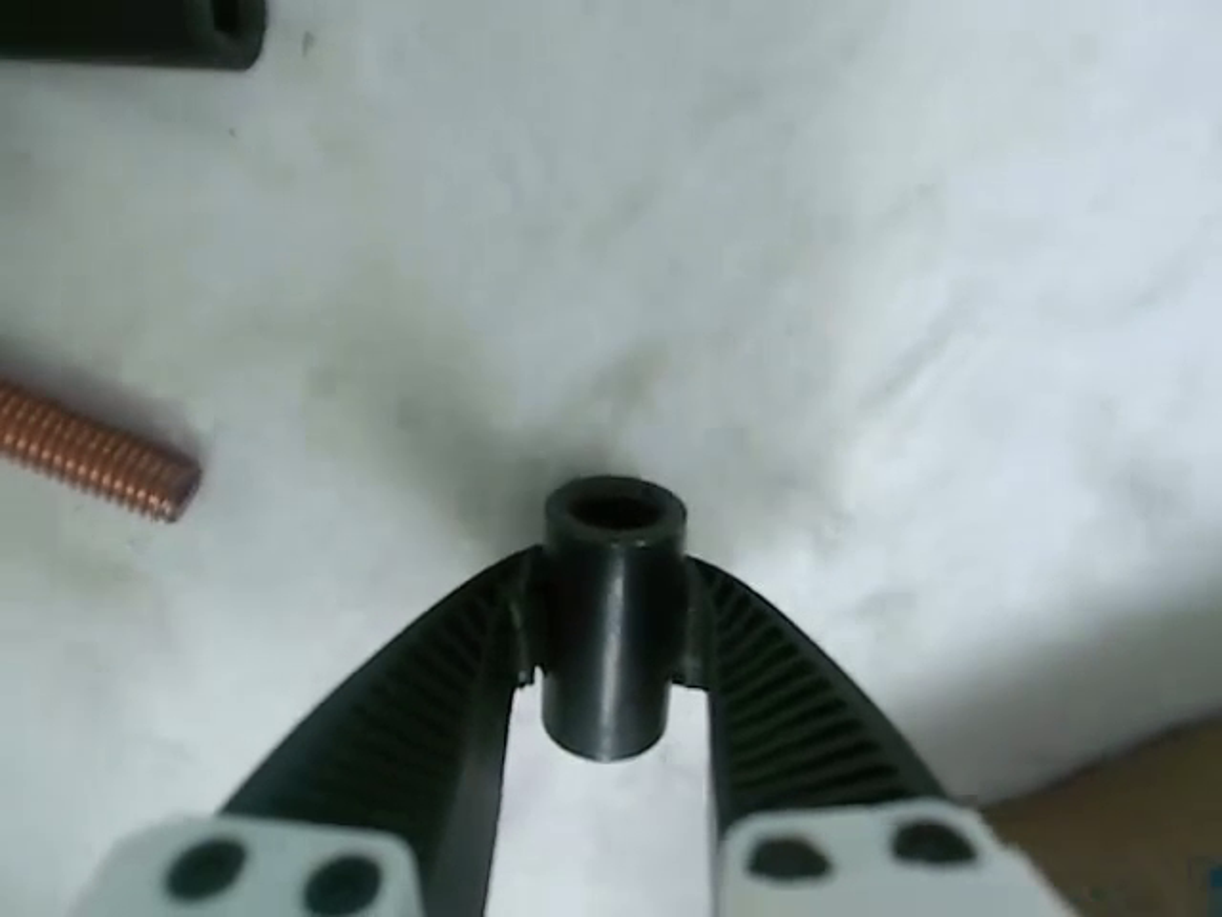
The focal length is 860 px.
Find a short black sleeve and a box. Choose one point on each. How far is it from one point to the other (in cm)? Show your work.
Short black sleeve: at (611, 631), depth: about 11.1 cm
Box: at (1144, 805), depth: about 12.4 cm
Offset in the image plane: about 8.1 cm
Depth offset = 12.4 - 11.1 = 1.3 cm
Total distance = sqrt(offset in the image plane^2 + depth offset^2) = sqrt(8.1^2 + 1.3^2) = 8.2 cm
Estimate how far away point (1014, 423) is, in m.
0.110
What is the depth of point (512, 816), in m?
0.140
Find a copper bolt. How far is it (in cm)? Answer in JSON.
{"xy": [104, 459], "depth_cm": 11.0}
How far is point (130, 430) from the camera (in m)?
0.116
